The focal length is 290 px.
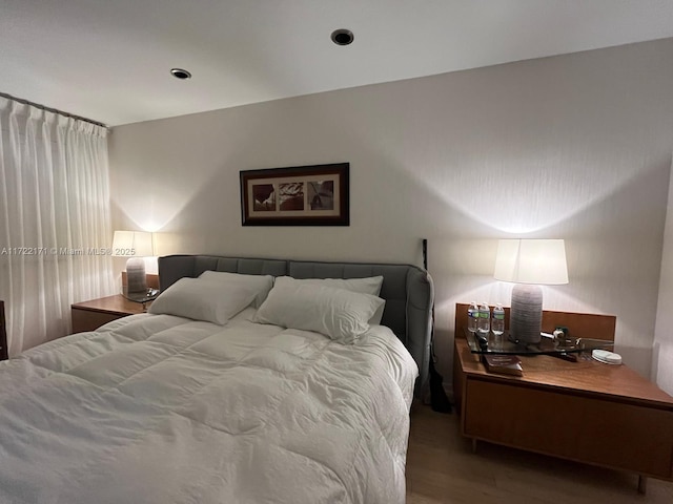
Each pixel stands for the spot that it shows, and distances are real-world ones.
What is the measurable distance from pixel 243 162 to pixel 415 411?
2458 millimetres

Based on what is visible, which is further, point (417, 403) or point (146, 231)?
point (146, 231)

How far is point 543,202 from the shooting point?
6.16ft

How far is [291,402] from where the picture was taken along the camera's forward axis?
1.01 m

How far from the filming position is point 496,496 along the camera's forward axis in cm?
139

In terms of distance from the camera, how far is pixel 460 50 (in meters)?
1.80

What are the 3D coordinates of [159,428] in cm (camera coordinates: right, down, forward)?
(-54, 54, 87)

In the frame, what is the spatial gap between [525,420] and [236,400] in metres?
1.47

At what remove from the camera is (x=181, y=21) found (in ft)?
5.27

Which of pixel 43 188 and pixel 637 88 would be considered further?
pixel 43 188

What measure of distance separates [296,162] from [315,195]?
345 millimetres

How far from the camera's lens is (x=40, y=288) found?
2596 mm

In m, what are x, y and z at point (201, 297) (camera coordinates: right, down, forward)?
(-0.93, 0.32, 1.99)

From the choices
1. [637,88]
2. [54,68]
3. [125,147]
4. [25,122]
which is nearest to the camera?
[637,88]

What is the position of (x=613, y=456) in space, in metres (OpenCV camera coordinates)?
(1.33, 0.98, 1.38)

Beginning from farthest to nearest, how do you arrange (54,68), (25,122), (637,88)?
(25,122) → (54,68) → (637,88)

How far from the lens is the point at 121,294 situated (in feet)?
10.2

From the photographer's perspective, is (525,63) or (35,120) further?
(35,120)

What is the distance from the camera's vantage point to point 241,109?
8.48 ft

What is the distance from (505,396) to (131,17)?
2.87m

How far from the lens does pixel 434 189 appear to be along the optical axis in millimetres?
2102

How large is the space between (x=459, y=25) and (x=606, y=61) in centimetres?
95

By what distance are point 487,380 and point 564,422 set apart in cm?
38
